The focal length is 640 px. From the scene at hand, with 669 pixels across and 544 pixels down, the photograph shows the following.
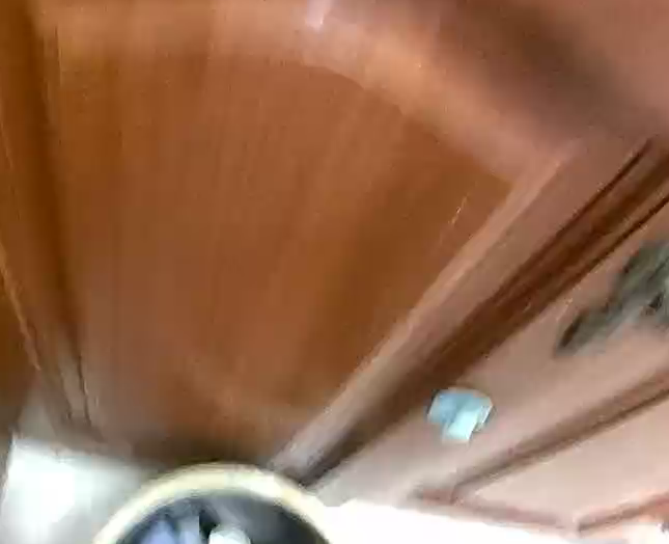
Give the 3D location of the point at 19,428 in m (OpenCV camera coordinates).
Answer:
(-0.339, 0.158, 0.615)

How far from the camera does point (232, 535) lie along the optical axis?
60.6 cm

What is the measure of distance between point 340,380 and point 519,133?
0.758ft

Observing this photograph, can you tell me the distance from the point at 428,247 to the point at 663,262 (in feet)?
0.324

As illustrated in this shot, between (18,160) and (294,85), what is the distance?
0.124 m

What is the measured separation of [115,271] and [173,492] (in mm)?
237

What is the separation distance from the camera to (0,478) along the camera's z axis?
0.591 m

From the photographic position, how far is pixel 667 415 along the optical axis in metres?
0.397

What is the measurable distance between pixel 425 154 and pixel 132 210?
0.427 feet

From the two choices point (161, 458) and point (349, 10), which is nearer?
point (349, 10)

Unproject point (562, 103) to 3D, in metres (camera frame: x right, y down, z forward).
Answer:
(0.073, -0.057, 0.191)

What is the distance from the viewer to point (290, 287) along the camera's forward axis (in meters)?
0.313

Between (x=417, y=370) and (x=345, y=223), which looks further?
(x=417, y=370)

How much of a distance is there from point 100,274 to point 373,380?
0.175 m

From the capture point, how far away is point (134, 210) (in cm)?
27.3

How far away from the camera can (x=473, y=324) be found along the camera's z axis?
1.031 feet

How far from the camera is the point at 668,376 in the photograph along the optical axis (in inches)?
13.78

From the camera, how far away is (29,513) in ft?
2.024

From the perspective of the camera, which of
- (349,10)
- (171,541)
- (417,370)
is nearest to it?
(349,10)

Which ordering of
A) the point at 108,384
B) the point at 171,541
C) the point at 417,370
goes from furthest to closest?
the point at 171,541 > the point at 108,384 > the point at 417,370

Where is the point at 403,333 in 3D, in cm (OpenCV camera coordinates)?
(3.7, 3.2, 33.6)

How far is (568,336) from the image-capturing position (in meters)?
0.294

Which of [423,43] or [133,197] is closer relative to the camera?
[423,43]
